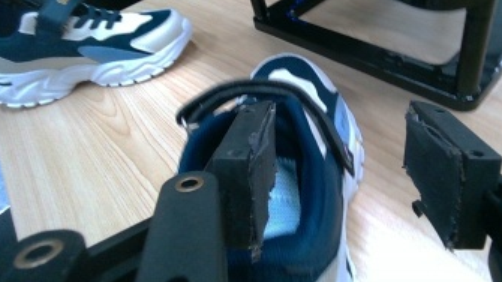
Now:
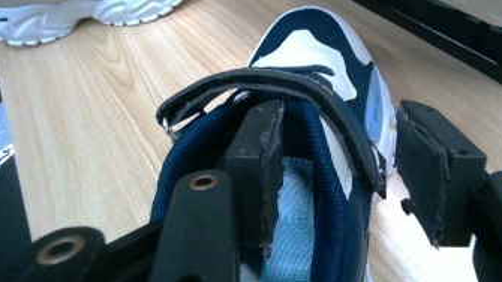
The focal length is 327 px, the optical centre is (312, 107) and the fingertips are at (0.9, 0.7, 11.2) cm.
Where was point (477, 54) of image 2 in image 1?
[420, 84]
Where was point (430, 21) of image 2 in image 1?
[384, 65]
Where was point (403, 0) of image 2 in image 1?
[361, 51]
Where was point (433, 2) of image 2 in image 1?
[384, 51]
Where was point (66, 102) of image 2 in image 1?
[64, 152]
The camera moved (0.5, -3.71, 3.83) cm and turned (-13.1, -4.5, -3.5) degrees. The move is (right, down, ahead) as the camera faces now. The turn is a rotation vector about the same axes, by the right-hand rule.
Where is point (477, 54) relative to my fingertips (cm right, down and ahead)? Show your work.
Same point in image 1: (420, 84)
Lens distortion: small
Corrected for the turn = (420, 84) rotated by (13.1, 4.5, 3.5) degrees = (458, 12)
Disparity in y = 12 - 54 = -42 px
Pixels from centre = 12 - 107 = -95 px
Depth = (focal length * move down - pixels from centre * move ahead) / disparity = (327 * (-3.71) - (-95) * 3.83) / (-42) = (-1213.17 - (-363.85)) / (-42) = -849.32 / (-42) = 20.2 cm
Right of the camera = (x - centre x) * depth / focal length = (477 - 312) * 20.2 / 327 = 10.2 cm
Down from the camera = (y - centre y) * depth / focal length = (54 - 107) * 20.2 / 327 = -3.3 cm
From the fingertips = (right, down, depth) - fingertips = (10.2, -3.3, 20.2) - (0.9, 0.7, 11.2) = (9.3, -4.0, 9.0) cm
If I closed now, would that point be between the fingertips? no
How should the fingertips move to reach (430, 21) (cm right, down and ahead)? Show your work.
Same point in image 1: (384, 65)
Lens distortion: small
Corrected for the turn = (384, 65) rotated by (13.1, 4.5, 3.5) degrees = (422, -11)
Disparity in y = -11 - 21 = -32 px
Pixels from centre = -11 - 107 = -118 px
Depth = (focal length * move down - pixels from centre * move ahead) / disparity = (327 * (-3.71) - (-118) * 3.83) / (-32) = (-1213.17 - (-451.94)) / (-32) = -761.23 / (-32) = 23.8 cm
Right of the camera = (x - centre x) * depth / focal length = (430 - 312) * 23.8 / 327 = 8.6 cm
Down from the camera = (y - centre y) * depth / focal length = (21 - 107) * 23.8 / 327 = -6.3 cm
From the fingertips = (right, down, depth) - fingertips = (8.6, -6.3, 23.8) - (0.9, 0.7, 11.2) = (7.7, -7.0, 12.6) cm
If I closed now, would that point be between the fingertips? no
